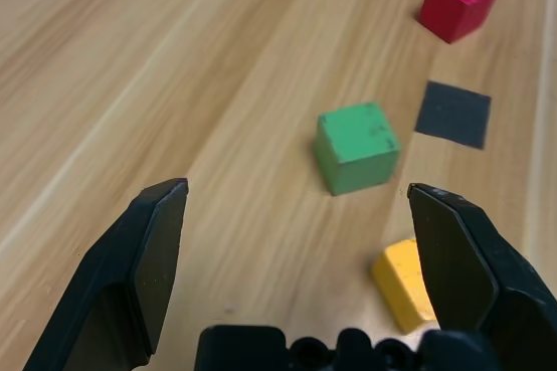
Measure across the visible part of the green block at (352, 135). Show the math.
True size ≈ 5.3 cm
Opposite edges: (345, 106), (367, 187)
Size in the image = √((367 − 345)² + (187 − 106)²) = 84 px
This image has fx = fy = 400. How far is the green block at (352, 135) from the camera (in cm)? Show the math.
Distance = focal length × true size / size in the image = 400 × 5.3 / 84 = 25.2 cm
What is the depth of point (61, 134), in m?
0.30
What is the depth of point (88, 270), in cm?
7.7
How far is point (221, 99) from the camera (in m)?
0.31
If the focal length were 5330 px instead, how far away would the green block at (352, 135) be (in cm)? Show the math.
Distance = focal length × true size / size in the image = 5330 × 5.3 / 84 = 336.3 cm
